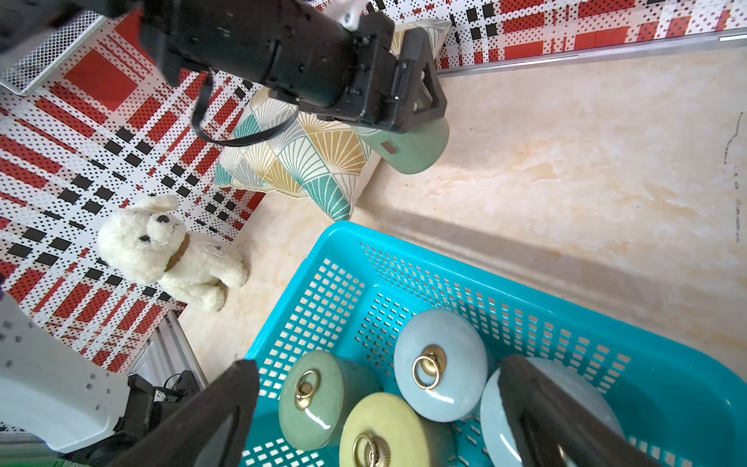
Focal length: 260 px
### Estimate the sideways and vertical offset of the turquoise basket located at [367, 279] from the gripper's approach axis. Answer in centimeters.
left 1.5 and down 14.3

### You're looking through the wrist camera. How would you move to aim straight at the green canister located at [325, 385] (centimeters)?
left 5.0 and down 15.1

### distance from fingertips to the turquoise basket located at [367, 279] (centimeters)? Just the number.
28.8

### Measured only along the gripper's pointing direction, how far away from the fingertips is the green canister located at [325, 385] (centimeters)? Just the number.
10.1

